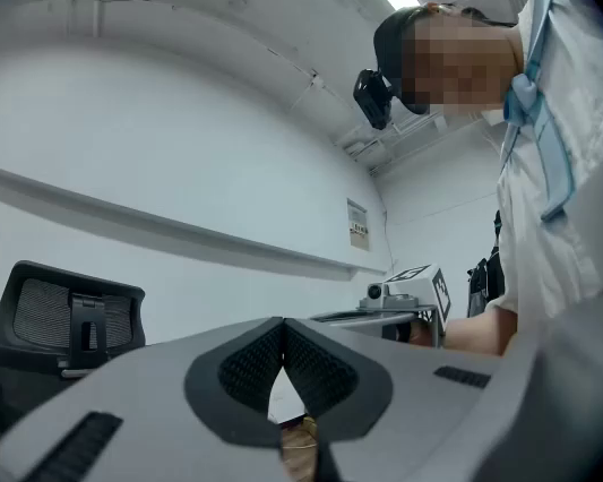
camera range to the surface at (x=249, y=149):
1126mm.
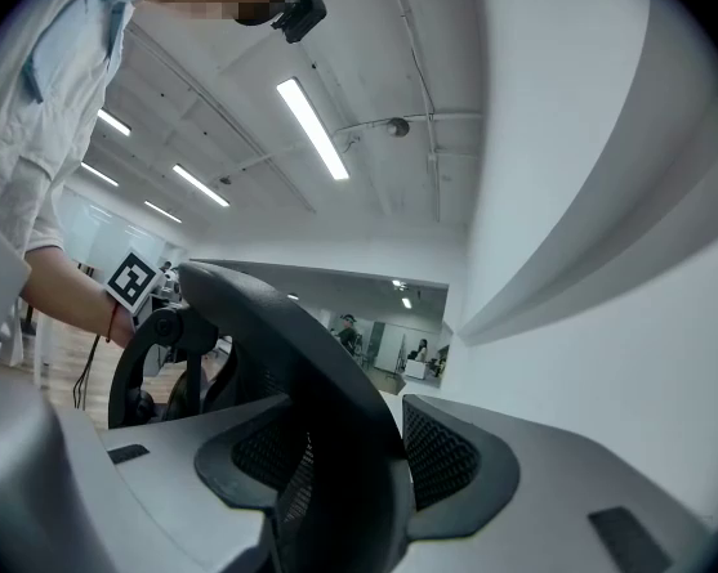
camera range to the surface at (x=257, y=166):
2998mm.
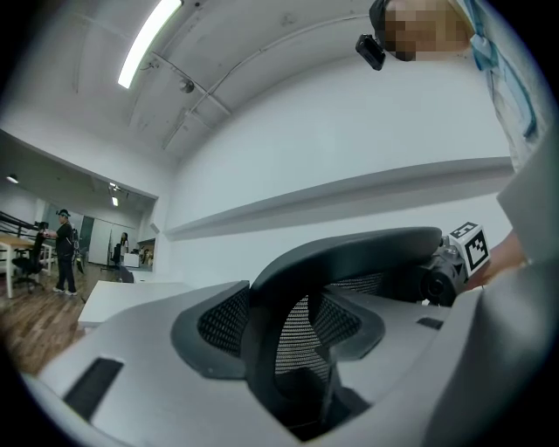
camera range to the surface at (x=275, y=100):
1081mm.
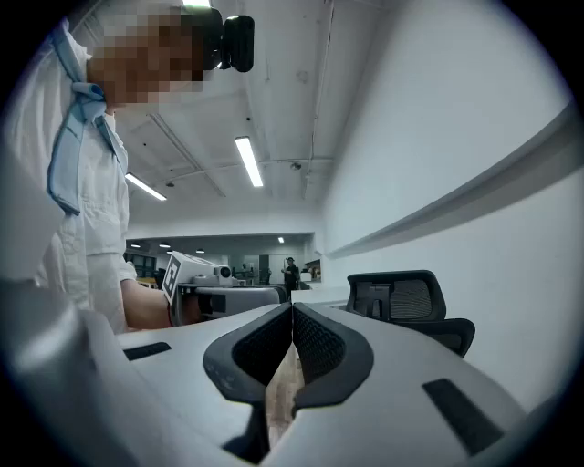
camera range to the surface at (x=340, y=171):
2045mm.
